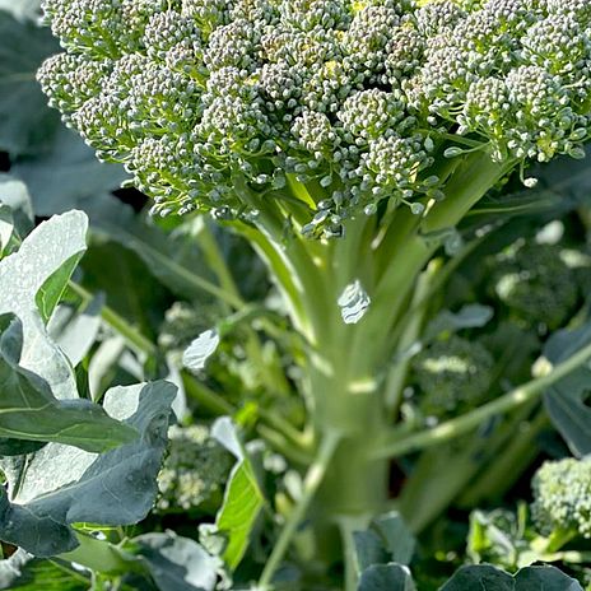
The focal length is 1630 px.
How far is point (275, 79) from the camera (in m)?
0.393
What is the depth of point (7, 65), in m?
0.508
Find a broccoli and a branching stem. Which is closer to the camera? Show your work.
Broccoli: at (339, 111), depth ≈ 39.6 cm
Branching stem: at (301, 507), depth ≈ 47.0 cm
Compare the depths: 39.6 < 47.0
Closer: broccoli
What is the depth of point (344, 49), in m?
0.403
